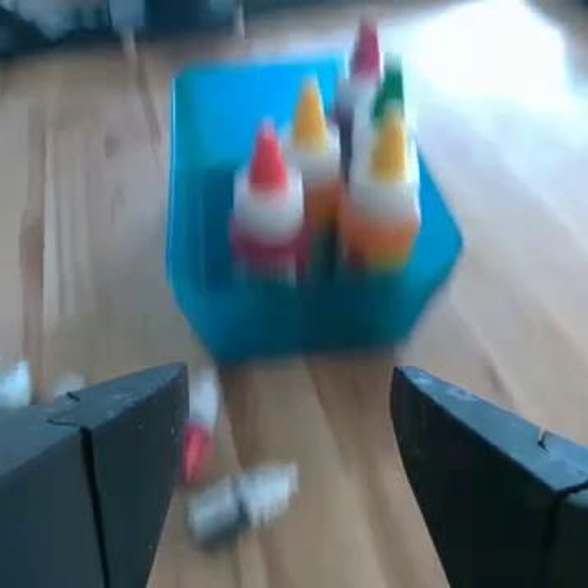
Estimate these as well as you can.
Operator: The small bottle at column 267, row 222: still ahead of the fingertips after they advance 5cm in the direction they face? Reply YES or NO.
Robot: YES
Operator: Horizontal and vertical move so the jaws point at the small bottle at column 267, row 222 (cm)?
Robot: left 0.3cm / up 1.1cm
